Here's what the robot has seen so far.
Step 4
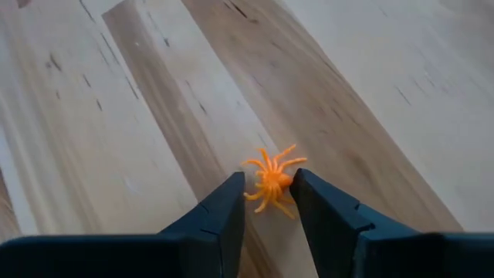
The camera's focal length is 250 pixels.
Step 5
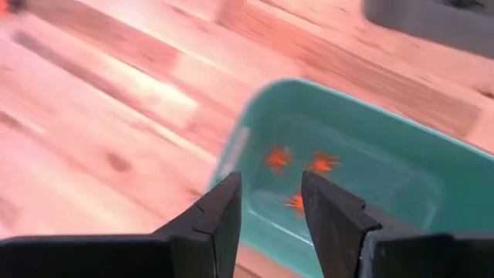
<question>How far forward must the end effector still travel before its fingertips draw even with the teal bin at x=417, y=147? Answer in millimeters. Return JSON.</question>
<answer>{"value_mm": 98}</answer>
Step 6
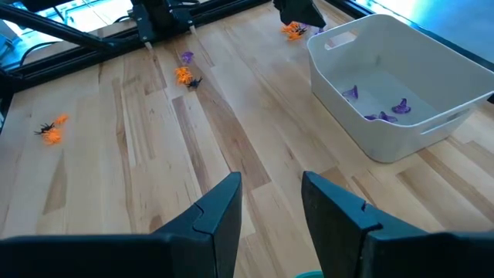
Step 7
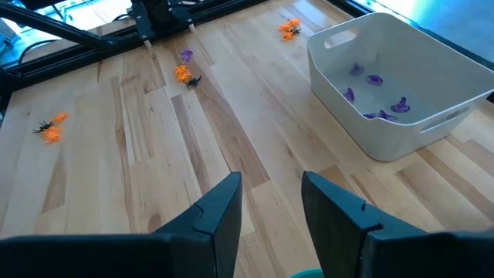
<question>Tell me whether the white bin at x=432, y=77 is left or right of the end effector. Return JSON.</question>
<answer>{"value": "right"}</answer>
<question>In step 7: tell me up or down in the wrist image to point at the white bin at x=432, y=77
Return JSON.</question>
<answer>{"value": "up"}</answer>
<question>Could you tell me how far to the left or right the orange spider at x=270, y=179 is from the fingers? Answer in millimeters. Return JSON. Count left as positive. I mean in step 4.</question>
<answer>{"left_mm": 2}</answer>
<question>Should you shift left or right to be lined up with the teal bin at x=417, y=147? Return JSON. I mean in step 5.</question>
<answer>{"value": "right"}</answer>
